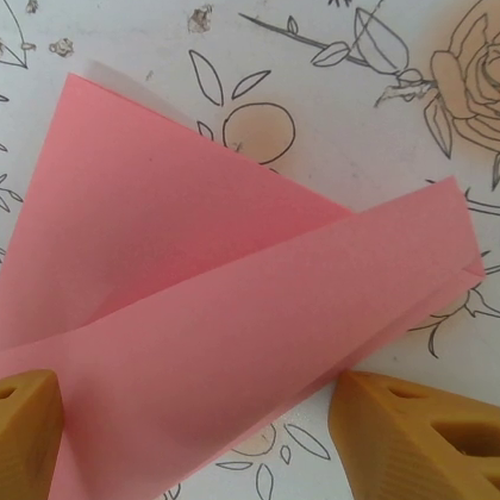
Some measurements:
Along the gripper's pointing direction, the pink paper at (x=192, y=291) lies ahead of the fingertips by 0.5 cm.
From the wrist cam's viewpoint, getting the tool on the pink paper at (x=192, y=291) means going up.
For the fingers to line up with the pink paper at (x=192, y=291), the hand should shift 0.2 cm to the left.
